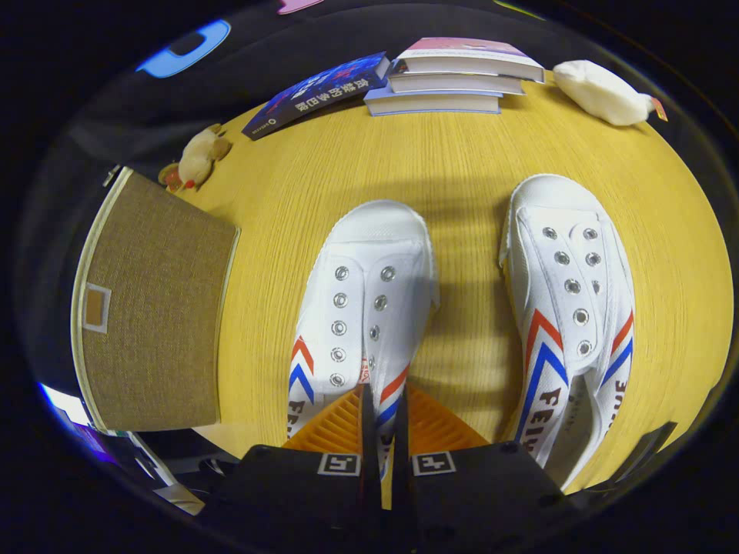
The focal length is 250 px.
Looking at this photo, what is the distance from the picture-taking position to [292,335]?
20.9 cm

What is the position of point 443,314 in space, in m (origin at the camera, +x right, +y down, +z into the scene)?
(0.051, 0.030, 0.168)

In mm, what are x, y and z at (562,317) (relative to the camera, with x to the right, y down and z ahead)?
(88, 20, 90)

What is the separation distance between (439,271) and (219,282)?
0.23 meters

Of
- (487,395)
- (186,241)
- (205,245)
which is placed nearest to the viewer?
(487,395)

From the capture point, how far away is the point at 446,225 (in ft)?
0.61

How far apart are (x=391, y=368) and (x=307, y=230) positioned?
17.2 cm

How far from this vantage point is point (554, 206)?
11.6 cm

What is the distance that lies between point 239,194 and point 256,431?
348 millimetres

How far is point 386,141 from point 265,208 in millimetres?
165

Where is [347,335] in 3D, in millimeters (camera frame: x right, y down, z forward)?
(-14, 40, 150)

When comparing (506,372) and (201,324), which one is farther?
(201,324)

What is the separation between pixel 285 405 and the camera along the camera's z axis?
0.631ft

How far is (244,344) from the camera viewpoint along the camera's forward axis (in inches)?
9.00

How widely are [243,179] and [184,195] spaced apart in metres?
0.25

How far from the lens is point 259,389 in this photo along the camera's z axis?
207 millimetres

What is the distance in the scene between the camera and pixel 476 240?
174 millimetres

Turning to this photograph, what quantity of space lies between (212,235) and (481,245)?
26.5cm

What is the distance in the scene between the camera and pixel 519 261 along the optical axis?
11.4 centimetres

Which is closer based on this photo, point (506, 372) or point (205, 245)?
point (506, 372)

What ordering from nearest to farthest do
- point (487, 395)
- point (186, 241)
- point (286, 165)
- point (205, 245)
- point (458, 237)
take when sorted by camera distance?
point (487, 395) → point (458, 237) → point (186, 241) → point (205, 245) → point (286, 165)

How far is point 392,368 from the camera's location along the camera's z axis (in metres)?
0.12

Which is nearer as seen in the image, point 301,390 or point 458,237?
point 301,390
